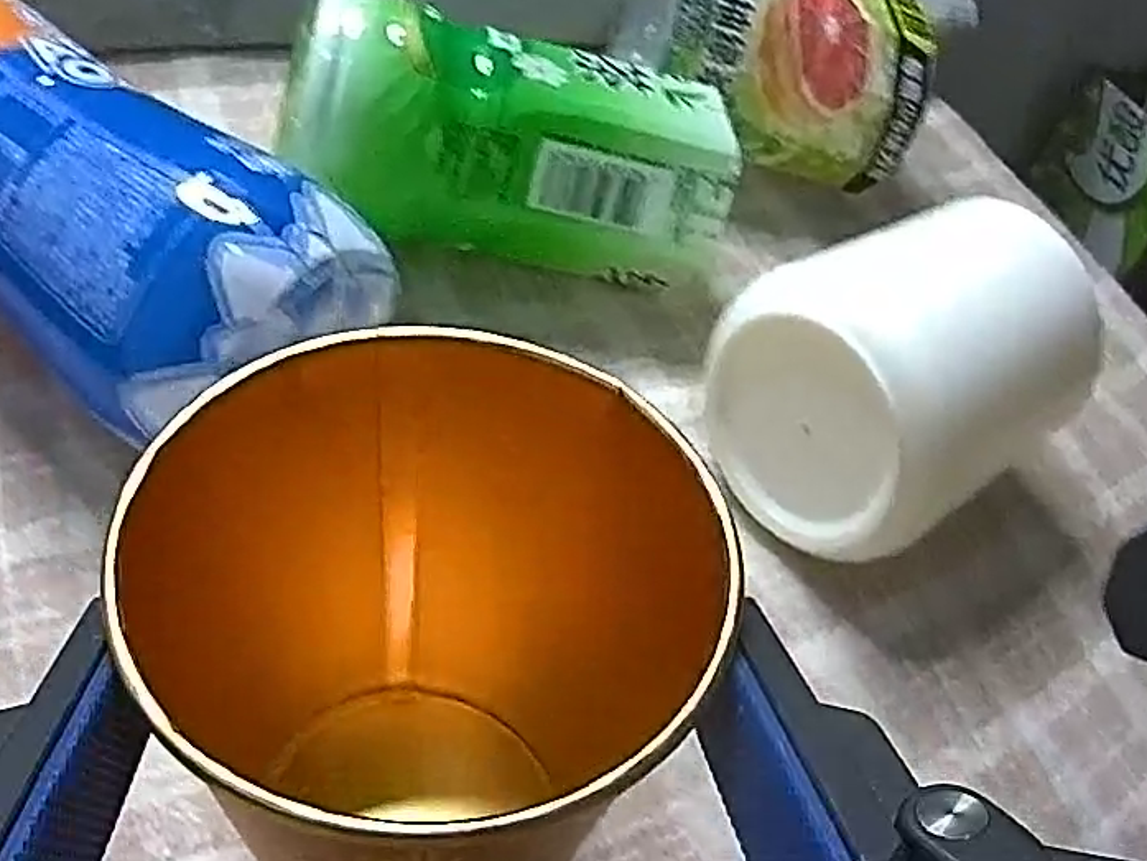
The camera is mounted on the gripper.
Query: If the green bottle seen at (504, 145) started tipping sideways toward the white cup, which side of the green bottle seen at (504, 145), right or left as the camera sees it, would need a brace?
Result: Right
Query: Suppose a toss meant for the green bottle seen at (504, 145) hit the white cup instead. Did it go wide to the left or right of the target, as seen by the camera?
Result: Right
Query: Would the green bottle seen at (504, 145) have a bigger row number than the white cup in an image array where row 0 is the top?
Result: No
